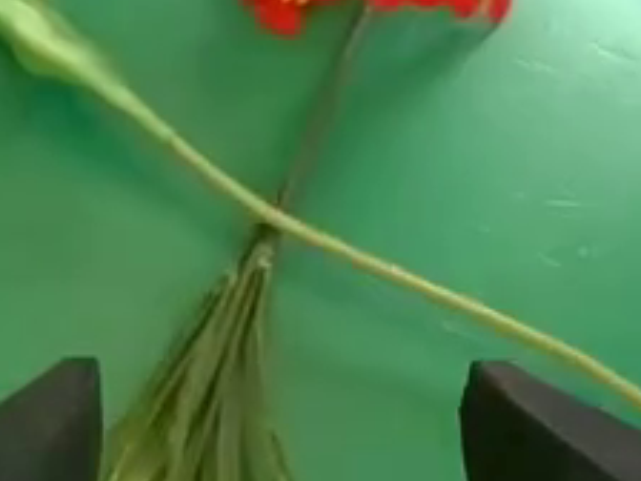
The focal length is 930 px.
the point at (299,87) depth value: 0.326 meters.
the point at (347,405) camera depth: 0.272 meters.
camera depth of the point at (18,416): 0.084 meters.
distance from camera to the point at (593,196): 0.328 meters.
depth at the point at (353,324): 0.285 meters.
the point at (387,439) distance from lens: 0.269 meters.
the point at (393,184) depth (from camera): 0.314 meters.
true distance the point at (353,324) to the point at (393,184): 0.054 meters.
